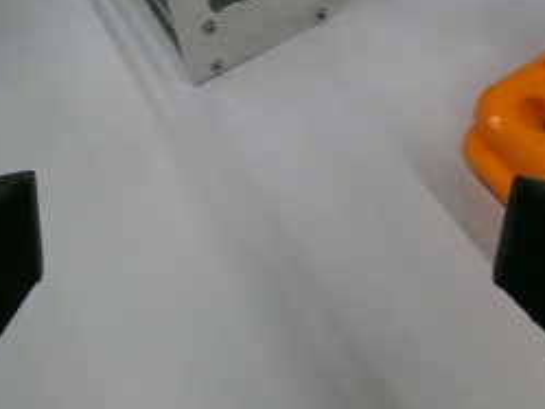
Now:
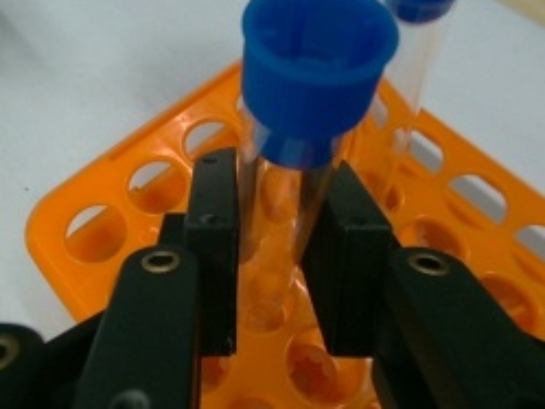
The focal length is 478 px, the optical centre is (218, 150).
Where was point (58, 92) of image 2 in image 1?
[415, 25]
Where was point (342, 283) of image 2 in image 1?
out of view
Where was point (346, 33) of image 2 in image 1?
moved
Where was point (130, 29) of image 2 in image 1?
out of view
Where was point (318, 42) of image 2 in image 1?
moved
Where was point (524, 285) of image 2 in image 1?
out of view
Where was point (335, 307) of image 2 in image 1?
out of view
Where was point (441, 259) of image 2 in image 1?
on the gripper
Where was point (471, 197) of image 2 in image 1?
out of view
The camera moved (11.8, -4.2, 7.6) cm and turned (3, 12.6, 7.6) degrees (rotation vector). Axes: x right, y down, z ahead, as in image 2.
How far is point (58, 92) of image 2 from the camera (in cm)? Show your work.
Match in image 1: (415, 25)
Lens distortion: small
Corrected for the turn = (415, 25) rotated by (-3, -12.6, -7.6) degrees = (284, 41)
Parallax in x = 284 - 58 = 226 px
Pixels from centre = 284 - 218 = 66 px
Depth = (focal length * move right - pixels from centre * move ahead) / parallax = (478 * 11.8 - 66 * 7.6) / 226 = (5640.4 - 501.6) / 226 = 5138.8 / 226 = 22.7 cm
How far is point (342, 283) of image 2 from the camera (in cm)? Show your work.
Match in image 1: out of view, so can't triangulate
Estimated depth ~ 7.4 cm
